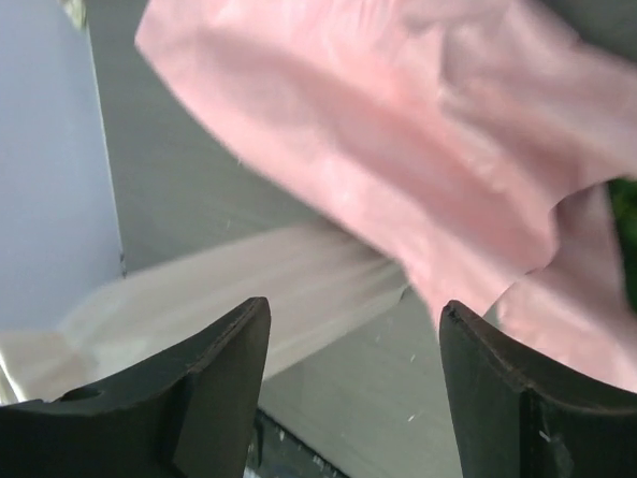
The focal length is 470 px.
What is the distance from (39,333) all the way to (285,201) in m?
0.244

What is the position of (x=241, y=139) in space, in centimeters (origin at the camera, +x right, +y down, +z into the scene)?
(-4.7, -6.2, 29.7)

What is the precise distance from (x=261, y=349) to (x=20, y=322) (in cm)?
72.9

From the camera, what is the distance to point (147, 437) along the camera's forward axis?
66 mm

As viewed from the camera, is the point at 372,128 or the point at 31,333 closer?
the point at 31,333

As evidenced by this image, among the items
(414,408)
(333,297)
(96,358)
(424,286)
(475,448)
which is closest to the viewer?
(475,448)

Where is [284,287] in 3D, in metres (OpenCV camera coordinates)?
(-0.018, 0.026, 0.255)

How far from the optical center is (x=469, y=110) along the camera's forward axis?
0.197 metres

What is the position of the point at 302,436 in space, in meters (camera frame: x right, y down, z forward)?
(-0.016, 0.216, 0.504)

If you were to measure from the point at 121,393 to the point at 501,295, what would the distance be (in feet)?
0.574

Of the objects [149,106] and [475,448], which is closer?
[475,448]

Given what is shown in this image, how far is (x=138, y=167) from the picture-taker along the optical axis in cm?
60.2

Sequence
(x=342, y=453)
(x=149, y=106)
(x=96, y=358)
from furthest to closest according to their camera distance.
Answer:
(x=149, y=106), (x=342, y=453), (x=96, y=358)

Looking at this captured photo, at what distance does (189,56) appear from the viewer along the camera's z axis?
33.3cm

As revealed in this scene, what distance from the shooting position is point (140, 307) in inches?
8.43

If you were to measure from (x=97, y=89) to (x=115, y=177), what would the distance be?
0.115 m

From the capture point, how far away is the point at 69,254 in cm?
74.7

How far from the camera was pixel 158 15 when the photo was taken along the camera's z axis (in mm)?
357

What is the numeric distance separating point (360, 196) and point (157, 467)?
0.187 metres

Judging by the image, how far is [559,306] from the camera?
18.1 cm

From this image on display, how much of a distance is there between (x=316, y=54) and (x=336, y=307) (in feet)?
0.516

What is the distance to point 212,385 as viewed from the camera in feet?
0.307

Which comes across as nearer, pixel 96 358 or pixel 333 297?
pixel 96 358
